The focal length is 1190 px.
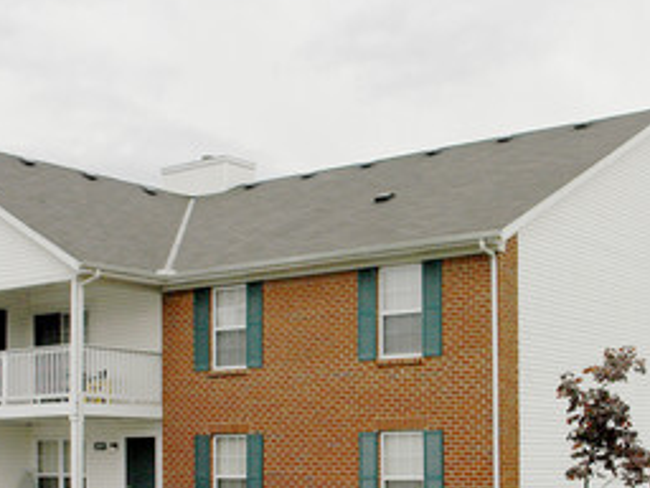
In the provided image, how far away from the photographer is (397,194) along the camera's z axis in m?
24.8

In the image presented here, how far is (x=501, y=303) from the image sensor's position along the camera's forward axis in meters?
20.0

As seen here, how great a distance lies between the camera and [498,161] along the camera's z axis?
81.1 ft

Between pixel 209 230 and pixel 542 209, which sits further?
pixel 209 230

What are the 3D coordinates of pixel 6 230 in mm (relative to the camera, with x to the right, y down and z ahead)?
(-6715, -279, 25478)

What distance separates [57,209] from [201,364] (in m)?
5.38

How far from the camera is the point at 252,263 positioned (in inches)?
910

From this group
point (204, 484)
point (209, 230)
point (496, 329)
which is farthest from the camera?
point (209, 230)

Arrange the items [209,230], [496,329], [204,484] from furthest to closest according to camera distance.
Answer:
[209,230] > [204,484] > [496,329]

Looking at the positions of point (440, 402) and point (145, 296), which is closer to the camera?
point (440, 402)

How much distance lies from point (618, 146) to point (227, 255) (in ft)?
26.7

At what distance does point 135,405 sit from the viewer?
943 inches

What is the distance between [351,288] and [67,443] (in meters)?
8.48

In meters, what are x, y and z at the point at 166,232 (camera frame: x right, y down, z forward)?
(-3.69, -0.25, 28.00)

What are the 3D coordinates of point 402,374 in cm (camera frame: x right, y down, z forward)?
(136, 230, 2084)

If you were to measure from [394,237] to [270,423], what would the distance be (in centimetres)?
432

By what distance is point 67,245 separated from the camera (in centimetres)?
2412

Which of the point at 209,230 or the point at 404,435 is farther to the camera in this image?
the point at 209,230

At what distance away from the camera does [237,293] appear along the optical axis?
78.4ft

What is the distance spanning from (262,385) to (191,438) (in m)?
2.20

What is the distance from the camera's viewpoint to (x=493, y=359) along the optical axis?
19691mm

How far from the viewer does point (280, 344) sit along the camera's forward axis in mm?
22740

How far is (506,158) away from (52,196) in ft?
34.1
